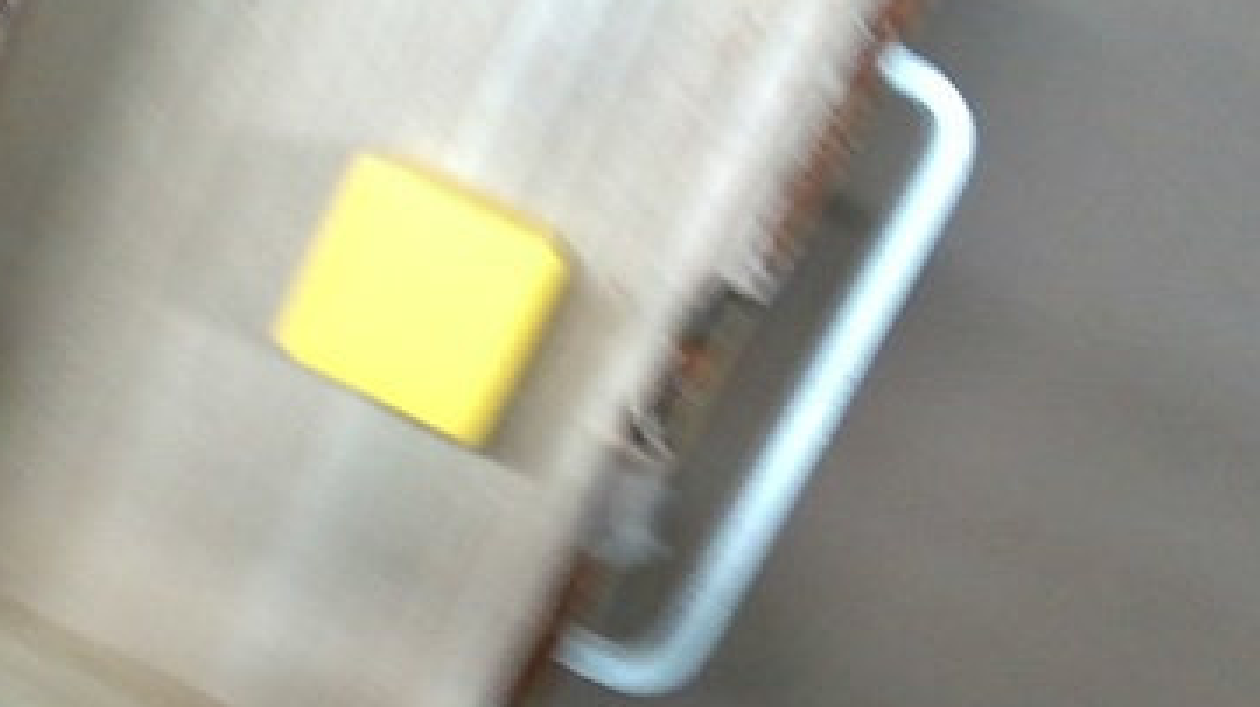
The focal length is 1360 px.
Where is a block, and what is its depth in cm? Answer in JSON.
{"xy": [421, 299], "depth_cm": 30.3}
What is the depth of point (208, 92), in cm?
34.7
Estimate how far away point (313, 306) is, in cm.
30.6
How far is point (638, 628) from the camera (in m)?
0.482
